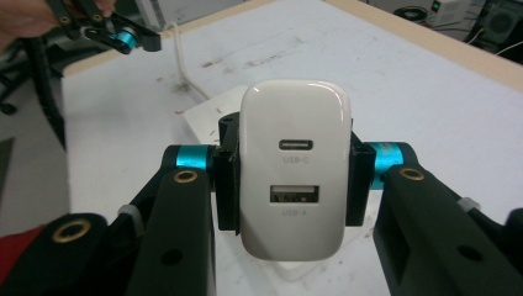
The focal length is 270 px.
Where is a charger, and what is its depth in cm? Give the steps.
Position in the image: (295, 114)
Opposite edges: (295, 80), (295, 260)
Apparent span = 260 − 80 = 180 px
Real span ≈ 5.7 cm
Depth = focal length × real span ÷ apparent span = 270 × 5.7 ÷ 180 = 8.6 cm
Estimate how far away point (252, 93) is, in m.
0.081
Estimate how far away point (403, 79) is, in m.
0.352
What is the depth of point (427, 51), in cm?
38.8
